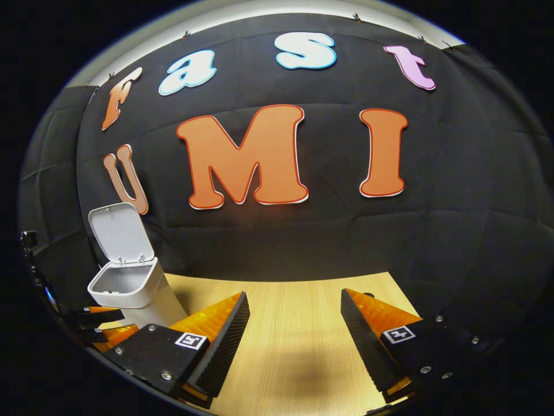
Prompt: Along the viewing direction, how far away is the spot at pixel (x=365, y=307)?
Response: 10.4 cm.

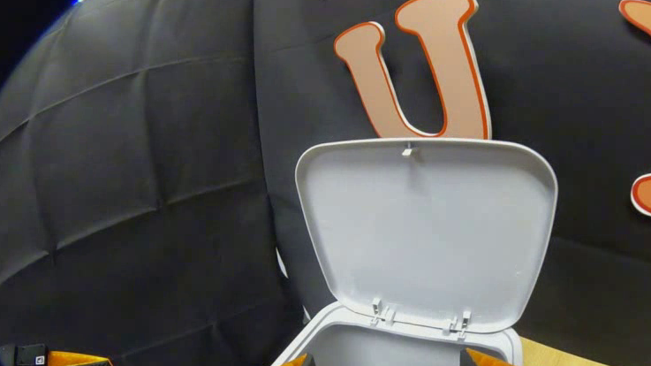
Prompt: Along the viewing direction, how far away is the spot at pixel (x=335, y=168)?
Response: 28.8 cm.

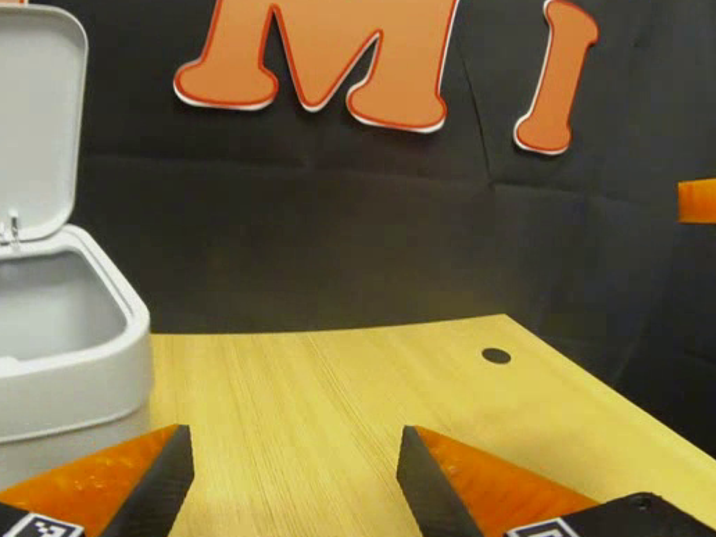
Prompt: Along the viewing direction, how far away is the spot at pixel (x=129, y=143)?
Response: 44.6 cm.

